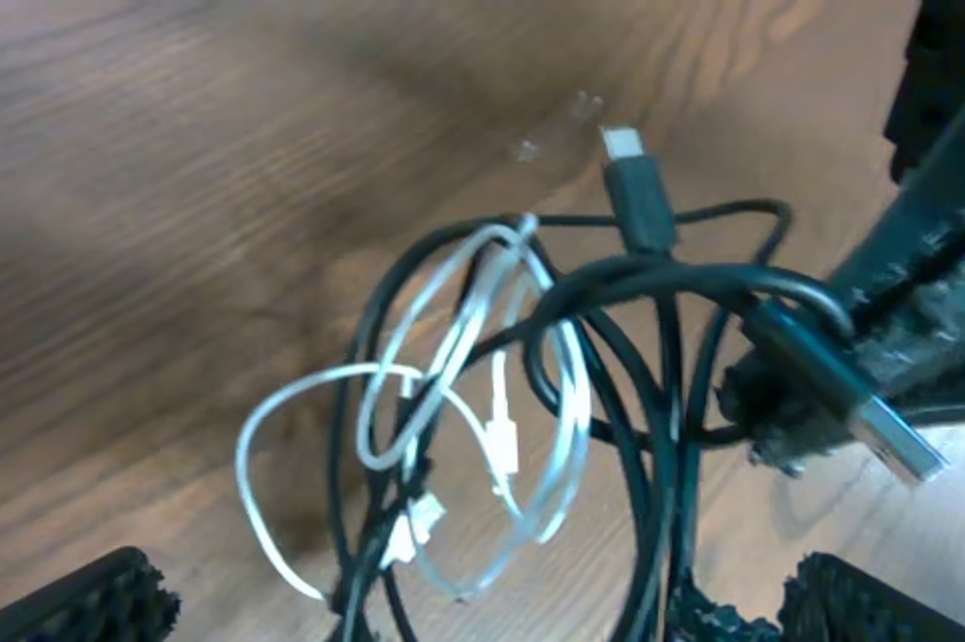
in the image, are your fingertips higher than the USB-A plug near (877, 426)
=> no
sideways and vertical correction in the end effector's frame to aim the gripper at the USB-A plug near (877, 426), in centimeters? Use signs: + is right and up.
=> [6.1, 2.0]
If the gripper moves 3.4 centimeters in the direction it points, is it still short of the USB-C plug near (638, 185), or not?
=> yes
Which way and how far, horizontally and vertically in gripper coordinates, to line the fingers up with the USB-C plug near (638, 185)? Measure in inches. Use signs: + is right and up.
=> [1.3, 1.8]
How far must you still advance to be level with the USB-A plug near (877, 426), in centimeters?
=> 1.3
